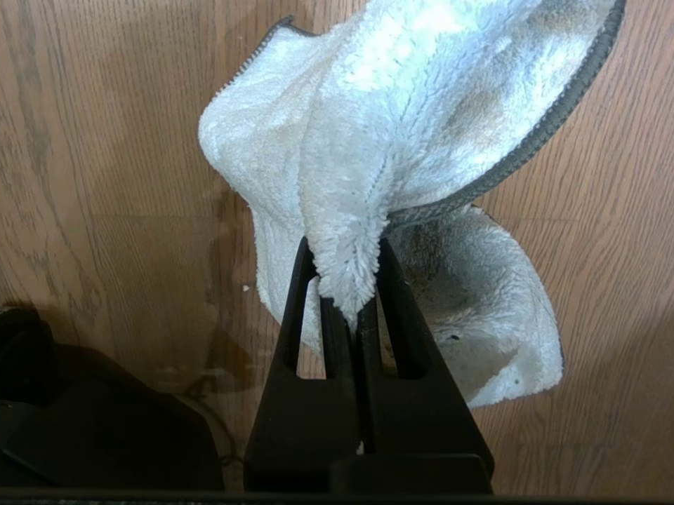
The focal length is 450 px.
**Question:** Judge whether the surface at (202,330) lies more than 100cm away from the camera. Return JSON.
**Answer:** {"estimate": false}

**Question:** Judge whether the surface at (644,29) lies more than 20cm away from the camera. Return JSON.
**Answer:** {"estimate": true}

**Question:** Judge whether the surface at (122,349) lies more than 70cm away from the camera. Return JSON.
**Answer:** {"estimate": false}

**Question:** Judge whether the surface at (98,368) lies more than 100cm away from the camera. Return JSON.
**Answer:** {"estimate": false}

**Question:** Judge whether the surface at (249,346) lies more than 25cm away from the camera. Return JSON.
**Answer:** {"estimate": true}

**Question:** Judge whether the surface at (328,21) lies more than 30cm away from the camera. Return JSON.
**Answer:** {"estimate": true}

